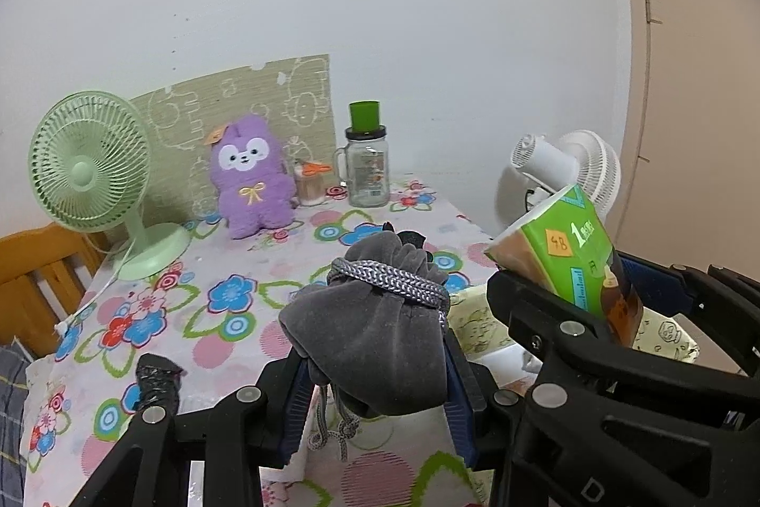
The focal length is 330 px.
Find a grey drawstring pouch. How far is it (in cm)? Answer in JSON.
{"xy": [369, 332], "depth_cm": 8.8}
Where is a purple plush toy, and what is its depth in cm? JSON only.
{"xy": [251, 181], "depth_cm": 50.8}
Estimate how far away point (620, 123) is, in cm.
88.4
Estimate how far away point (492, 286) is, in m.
0.11
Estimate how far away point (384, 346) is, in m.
0.09
